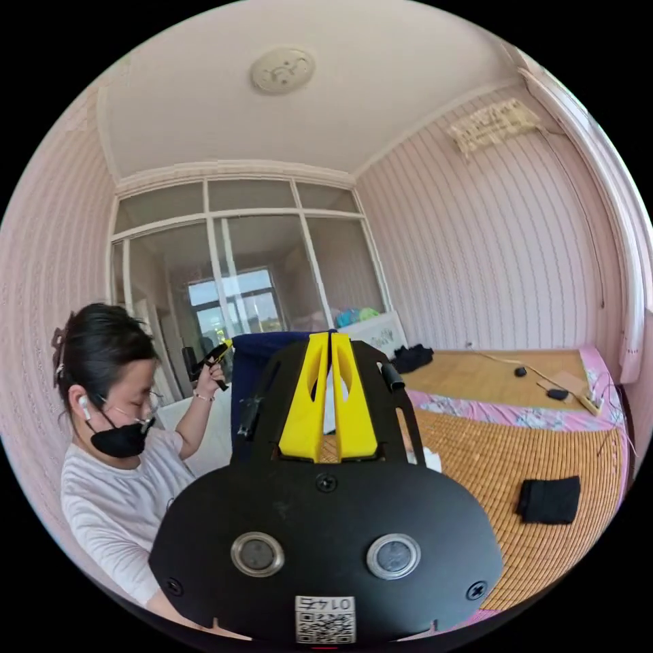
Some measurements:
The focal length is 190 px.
How far does the surface at (319, 206) lie from the point of view of this shot? -> 1.92 metres.
If I'm looking through this camera, how far away is the surface at (486, 381)? -> 1.02 metres.
Between the surface at (190, 218) and the surface at (444, 215), how far is it? -> 2.31 metres.
Give me the depth of the surface at (444, 215). -> 1.39 metres.
So how far away from us is the surface at (498, 353) in this picture? -> 1.25 metres.
What distance separates the surface at (498, 353) from the surface at (292, 219)? -> 2.38 metres.
Camera distance of the surface at (292, 219)? -> 1.80 metres.
